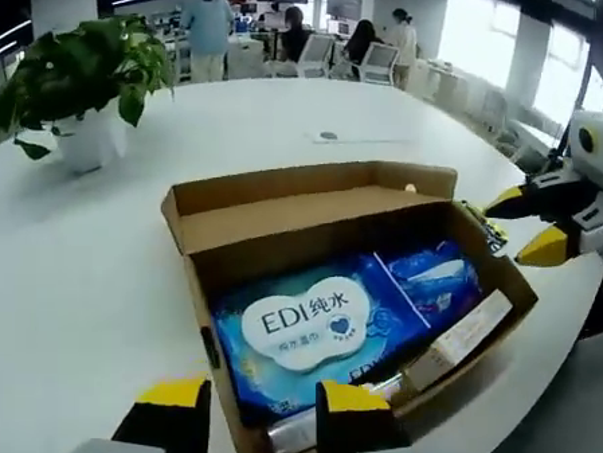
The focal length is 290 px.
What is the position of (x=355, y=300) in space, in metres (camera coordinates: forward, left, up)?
(0.238, -0.048, -0.063)

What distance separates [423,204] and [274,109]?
54.1 cm

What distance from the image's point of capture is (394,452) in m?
0.061

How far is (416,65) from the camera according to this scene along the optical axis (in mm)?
3079

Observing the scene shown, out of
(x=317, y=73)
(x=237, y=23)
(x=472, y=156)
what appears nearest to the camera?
(x=472, y=156)

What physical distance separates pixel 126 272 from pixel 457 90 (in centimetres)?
484.5

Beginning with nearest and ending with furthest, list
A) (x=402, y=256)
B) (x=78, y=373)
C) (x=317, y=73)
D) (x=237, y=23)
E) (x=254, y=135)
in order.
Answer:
(x=78, y=373)
(x=402, y=256)
(x=254, y=135)
(x=317, y=73)
(x=237, y=23)

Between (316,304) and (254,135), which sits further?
(254,135)

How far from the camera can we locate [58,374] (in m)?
0.166

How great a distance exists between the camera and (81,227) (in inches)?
12.29

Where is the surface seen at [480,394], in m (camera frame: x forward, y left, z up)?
(0.212, -0.193, -0.164)

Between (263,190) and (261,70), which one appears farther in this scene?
(261,70)

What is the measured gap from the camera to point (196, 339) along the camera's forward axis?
9.05 inches

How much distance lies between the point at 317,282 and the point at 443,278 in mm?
121

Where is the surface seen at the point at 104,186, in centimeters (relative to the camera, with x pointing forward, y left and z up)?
(39.0, 32.8, 7.6)

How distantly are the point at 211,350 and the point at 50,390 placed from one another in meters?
0.195

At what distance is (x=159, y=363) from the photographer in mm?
205

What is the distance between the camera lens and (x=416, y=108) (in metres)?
0.957

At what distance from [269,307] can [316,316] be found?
0.131ft

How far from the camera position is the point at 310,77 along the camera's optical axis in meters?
2.457

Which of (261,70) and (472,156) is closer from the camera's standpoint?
(472,156)

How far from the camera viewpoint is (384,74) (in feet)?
8.855

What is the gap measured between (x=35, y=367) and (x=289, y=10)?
9.677ft
